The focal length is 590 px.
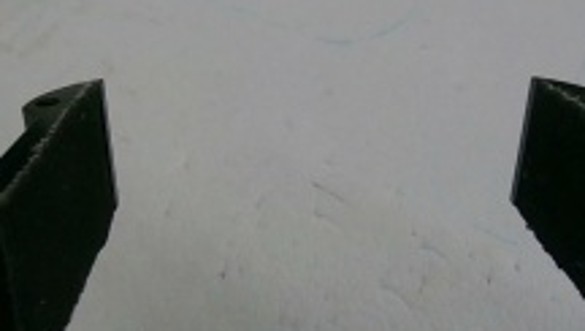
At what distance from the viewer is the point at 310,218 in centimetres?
18.4

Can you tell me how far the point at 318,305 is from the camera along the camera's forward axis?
0.546 feet

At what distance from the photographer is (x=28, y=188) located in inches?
3.07

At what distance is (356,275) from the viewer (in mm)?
173

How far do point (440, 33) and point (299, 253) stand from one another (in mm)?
119

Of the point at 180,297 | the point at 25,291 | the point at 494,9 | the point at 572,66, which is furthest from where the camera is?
the point at 494,9

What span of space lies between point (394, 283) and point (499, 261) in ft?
0.11

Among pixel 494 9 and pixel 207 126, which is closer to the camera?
pixel 207 126

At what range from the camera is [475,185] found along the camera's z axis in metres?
0.20

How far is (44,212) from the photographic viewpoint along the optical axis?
8.3 centimetres

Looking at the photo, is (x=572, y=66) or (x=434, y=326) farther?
(x=572, y=66)

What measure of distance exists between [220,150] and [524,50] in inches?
5.16

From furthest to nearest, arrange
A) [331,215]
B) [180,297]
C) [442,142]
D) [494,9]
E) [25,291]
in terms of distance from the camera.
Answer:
[494,9] → [442,142] → [331,215] → [180,297] → [25,291]

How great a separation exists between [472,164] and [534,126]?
95 mm

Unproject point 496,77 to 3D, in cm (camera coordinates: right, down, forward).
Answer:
(7.8, -3.4, 22.9)

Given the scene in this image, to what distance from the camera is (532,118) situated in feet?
0.36

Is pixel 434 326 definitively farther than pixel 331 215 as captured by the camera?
No

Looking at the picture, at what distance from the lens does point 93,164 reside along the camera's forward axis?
10.2 centimetres

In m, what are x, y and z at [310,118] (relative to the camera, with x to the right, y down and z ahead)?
(0.006, -0.017, 0.209)

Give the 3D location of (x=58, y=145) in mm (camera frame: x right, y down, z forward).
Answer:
(-36, -3, 88)

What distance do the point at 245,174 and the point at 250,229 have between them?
0.02 m

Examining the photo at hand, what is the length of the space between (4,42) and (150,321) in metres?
0.13

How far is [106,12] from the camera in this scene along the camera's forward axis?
24.0cm
